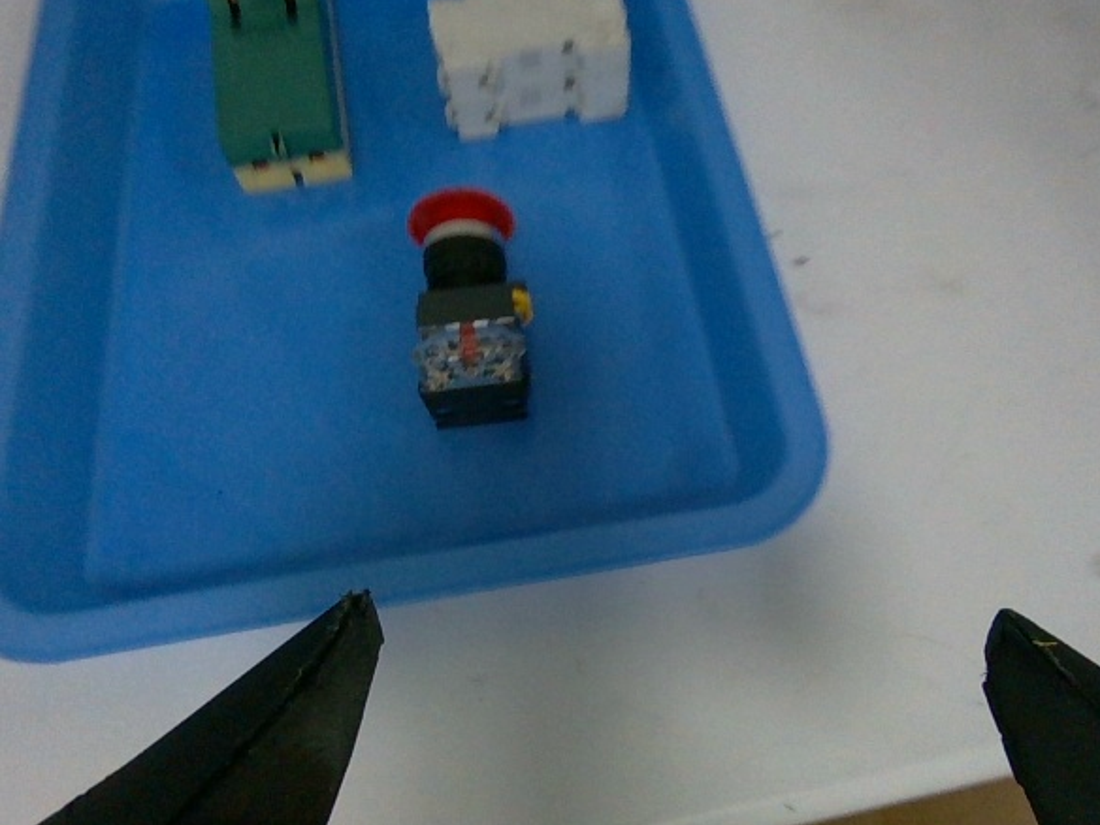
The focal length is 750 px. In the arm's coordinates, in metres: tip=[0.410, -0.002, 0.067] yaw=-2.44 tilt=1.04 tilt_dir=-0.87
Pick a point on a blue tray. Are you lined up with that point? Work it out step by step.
Blue tray: pixel (113, 454)
Where the gripper would land if it went straight down: (617, 754)
Offset right in the picture ≈ -0.186 m
Offset up in the picture ≈ 0.097 m
Picture right, in the arm's axes = (cos(yaw), sin(yaw)) = (cos(-2.44), sin(-2.44)) = (-0.764, -0.645)
Picture up, in the arm's axes = (-sin(yaw), cos(yaw)) = (0.645, -0.764)
Move = offset right · picture right + offset up · picture up = -0.186 · (-0.764, -0.645) + 0.097 · (0.645, -0.764) = (0.205, 0.046) m
Target = tip + move = (0.410, -0.002) + (0.205, 0.046) = (0.615, 0.044) m
Length of the move = √(0.205² + 0.046²) = 0.210 m
Lined up (within 0.02 m)? 0.210 ≥ 0.02, so no
